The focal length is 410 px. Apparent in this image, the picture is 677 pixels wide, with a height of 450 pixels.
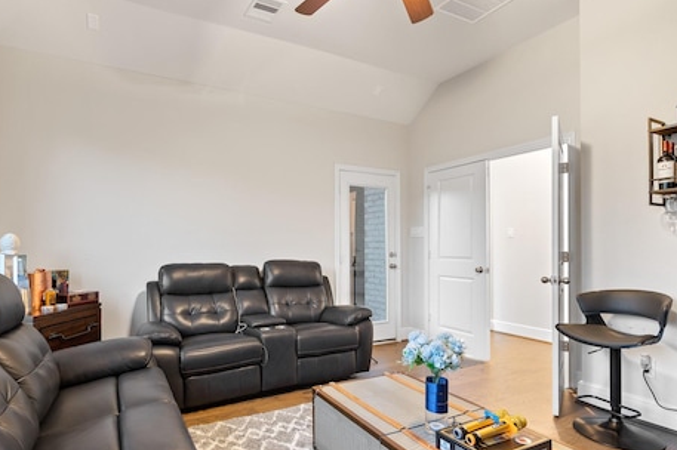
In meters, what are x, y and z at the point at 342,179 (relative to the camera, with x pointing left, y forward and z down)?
(-0.03, 4.86, -0.53)

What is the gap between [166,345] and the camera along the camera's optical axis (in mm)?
2782

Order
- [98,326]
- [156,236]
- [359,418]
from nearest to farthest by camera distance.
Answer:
[359,418] < [98,326] < [156,236]

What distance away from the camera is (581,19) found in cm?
331

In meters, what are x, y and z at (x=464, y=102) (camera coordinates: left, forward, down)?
(-1.35, 4.59, -1.32)

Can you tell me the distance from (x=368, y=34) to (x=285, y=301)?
2.55m

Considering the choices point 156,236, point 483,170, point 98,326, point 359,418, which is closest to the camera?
point 359,418

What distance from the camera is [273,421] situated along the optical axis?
264 centimetres

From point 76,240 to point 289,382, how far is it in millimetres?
2158

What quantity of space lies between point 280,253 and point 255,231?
0.38 meters

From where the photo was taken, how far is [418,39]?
12.6 feet

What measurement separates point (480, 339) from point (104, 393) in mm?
3555

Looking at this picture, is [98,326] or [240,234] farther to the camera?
[240,234]

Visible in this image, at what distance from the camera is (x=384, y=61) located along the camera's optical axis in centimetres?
428

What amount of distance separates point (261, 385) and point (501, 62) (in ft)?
12.2

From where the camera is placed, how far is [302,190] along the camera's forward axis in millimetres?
4570

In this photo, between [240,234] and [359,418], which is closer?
[359,418]

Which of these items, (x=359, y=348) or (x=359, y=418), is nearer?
(x=359, y=418)

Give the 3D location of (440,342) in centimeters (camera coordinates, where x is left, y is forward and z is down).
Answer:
(-44, 180, 51)

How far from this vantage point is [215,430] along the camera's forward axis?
2497mm

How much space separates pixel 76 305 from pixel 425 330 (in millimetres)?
3650

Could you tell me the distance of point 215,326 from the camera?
3.36m

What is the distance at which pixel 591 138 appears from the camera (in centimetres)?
325
